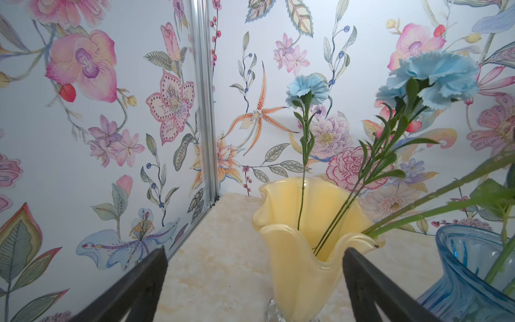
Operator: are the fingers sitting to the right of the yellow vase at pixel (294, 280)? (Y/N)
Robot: N
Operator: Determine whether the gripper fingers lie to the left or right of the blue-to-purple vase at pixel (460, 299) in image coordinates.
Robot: Left
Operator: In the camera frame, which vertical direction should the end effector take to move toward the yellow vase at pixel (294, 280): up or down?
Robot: Down
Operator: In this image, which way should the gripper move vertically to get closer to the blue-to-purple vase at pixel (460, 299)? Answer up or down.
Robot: Down
